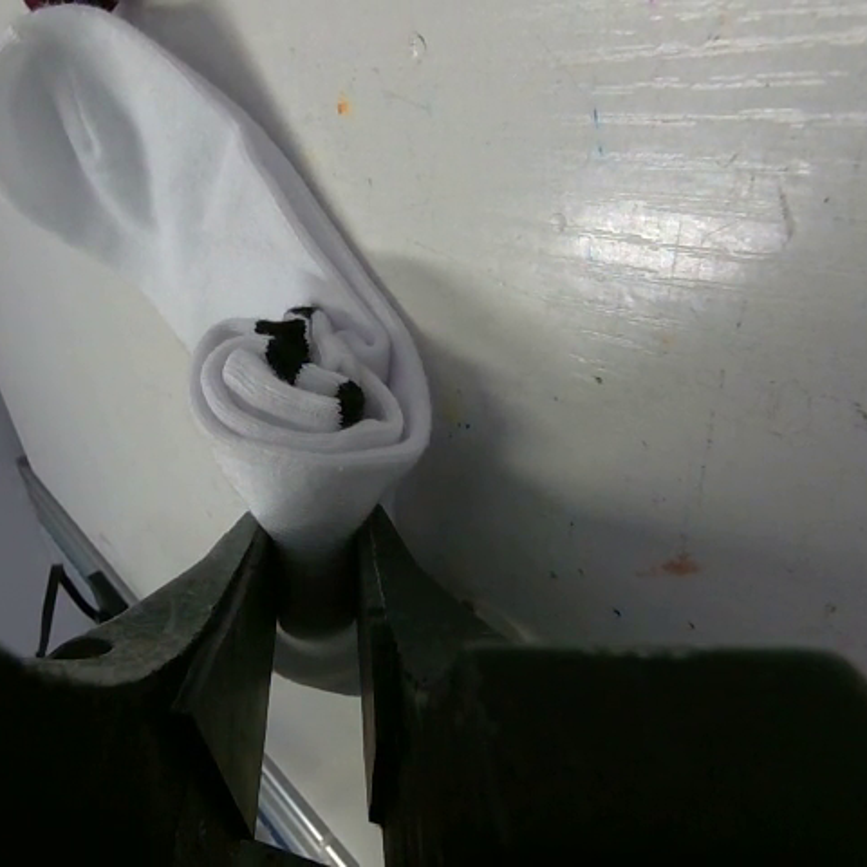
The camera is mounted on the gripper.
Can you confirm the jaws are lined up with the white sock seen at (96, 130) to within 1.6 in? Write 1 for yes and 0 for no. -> 0
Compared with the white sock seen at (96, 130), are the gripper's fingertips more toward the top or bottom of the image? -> bottom
